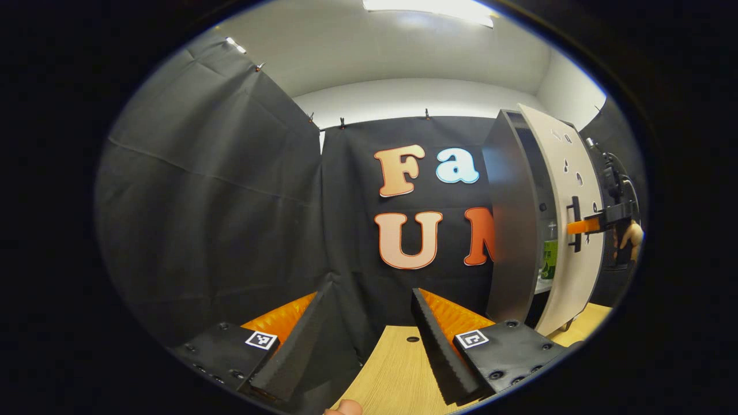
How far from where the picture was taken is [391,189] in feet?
3.145

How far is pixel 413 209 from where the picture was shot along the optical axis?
2.958ft

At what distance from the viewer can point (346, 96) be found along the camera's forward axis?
5.680 ft

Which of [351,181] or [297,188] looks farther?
[351,181]

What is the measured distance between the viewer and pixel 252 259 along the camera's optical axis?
0.503 metres

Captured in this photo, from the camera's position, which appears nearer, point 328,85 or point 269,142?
point 269,142

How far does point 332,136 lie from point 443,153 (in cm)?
70.4

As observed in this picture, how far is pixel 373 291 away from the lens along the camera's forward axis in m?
0.901

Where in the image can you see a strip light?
(429,7)

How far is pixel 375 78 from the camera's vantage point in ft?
5.700

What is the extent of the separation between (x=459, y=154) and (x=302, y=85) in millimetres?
2223

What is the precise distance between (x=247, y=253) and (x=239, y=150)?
0.393 meters

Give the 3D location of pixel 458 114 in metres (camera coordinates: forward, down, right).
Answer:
(0.974, -0.723, 0.603)

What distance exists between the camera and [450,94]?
1472 millimetres

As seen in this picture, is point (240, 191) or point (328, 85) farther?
point (328, 85)

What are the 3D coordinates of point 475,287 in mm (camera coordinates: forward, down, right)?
(696, 421, 513)

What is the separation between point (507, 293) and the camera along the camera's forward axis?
421 millimetres

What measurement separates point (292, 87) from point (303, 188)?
6.795 feet
